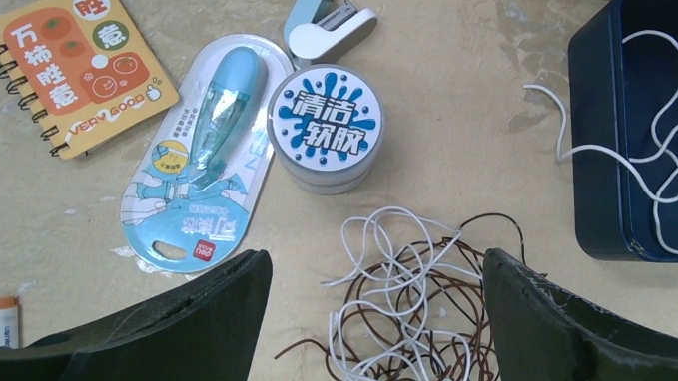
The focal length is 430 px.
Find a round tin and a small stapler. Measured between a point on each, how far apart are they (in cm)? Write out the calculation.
Round tin: at (325, 108), depth ≈ 23.3 cm
Small stapler: at (322, 33), depth ≈ 28.3 cm
Gap in the image plane ≈ 6.0 cm
Depth gap = 28.3 - 23.3 = 5.0 cm
Distance = sqrt(gap in the image plane^2 + depth gap^2) = sqrt(6.0^2 + 5.0^2) = 7.8 cm
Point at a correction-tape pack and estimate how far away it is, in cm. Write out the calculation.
Location: (193, 191)
Edge pixels: (157, 266), (270, 41)
Apparent size = sqrt((270 - 157)^2 + (266 - 41)^2) = 252 px
True size ≈ 16.8 cm
Distance from the camera = focal length * true size / apparent size = 430 * 16.8 / 252 = 28.7 cm
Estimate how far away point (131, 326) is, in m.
0.078
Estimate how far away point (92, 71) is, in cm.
27.5
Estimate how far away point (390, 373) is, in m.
0.279
